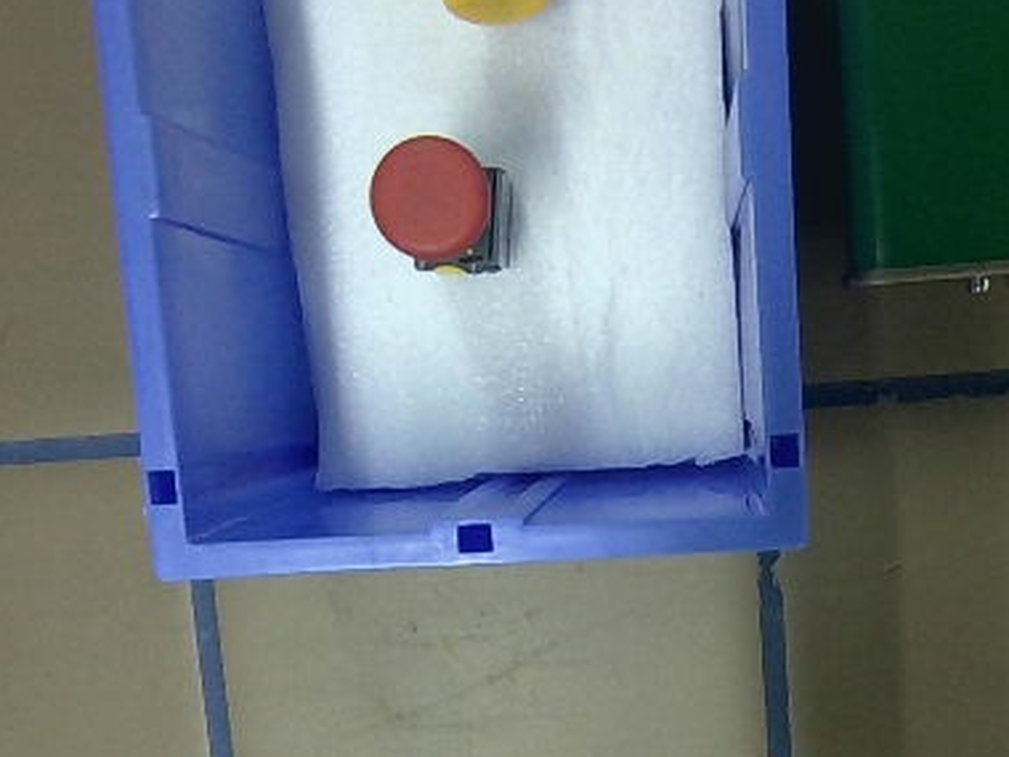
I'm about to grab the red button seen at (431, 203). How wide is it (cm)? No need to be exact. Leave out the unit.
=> 4
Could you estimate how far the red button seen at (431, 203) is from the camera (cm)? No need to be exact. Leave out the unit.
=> 40
